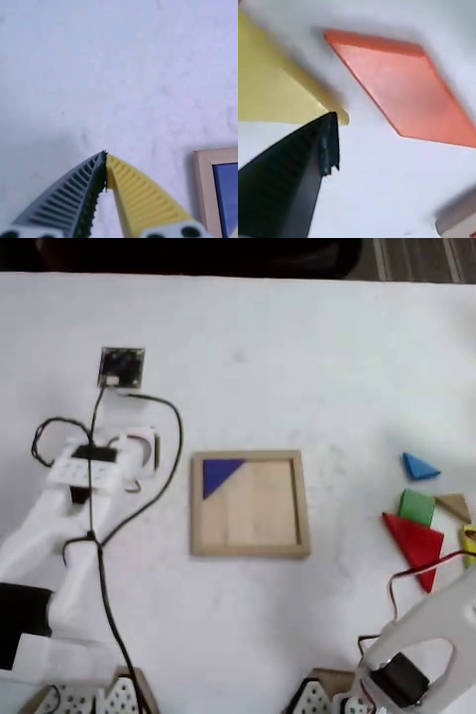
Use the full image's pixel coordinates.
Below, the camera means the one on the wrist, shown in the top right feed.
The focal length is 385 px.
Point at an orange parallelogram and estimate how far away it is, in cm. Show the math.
Location: (405, 87)
Edge pixels: (379, 108), (435, 65)
Apparent span = √((435 - 379)² + (108 - 65)²) = 71 px
Physical span ≈ 2.9 cm
Depth = focal length × physical span / apparent span = 385 × 2.9 / 71 = 15.7 cm
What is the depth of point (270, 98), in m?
0.152
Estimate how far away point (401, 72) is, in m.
0.152
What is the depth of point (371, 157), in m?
0.181
